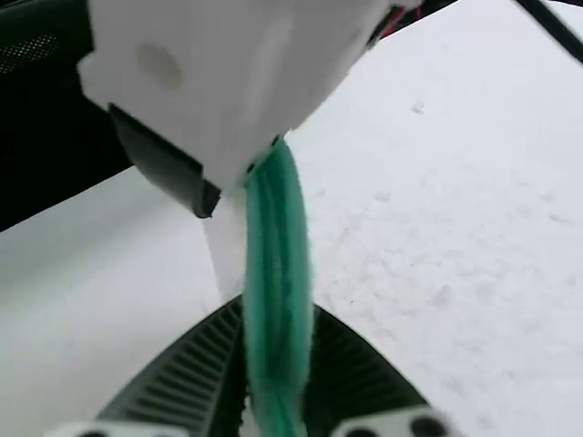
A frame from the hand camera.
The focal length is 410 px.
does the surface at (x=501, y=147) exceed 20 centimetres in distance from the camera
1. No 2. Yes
2
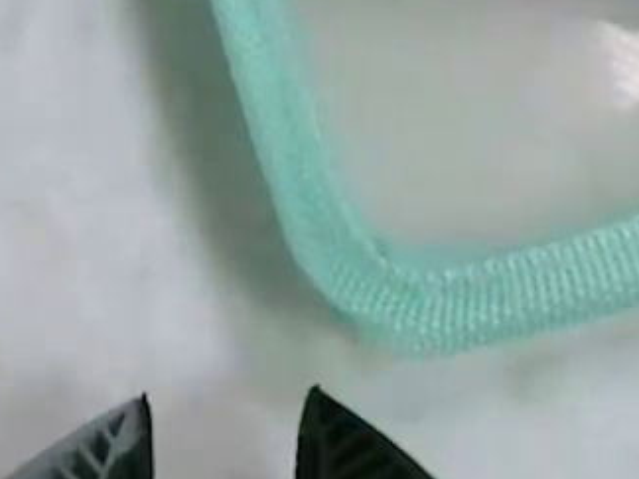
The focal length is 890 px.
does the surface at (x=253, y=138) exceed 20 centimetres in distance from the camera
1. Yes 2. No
2
